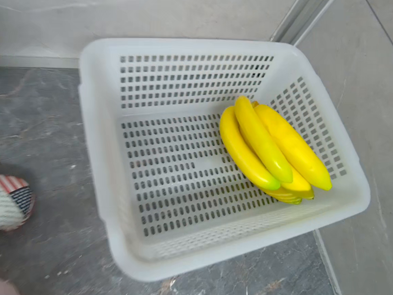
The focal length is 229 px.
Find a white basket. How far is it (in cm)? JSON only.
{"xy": [106, 189], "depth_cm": 21.9}
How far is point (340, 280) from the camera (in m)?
0.38
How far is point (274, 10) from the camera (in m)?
0.39
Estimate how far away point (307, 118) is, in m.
0.37
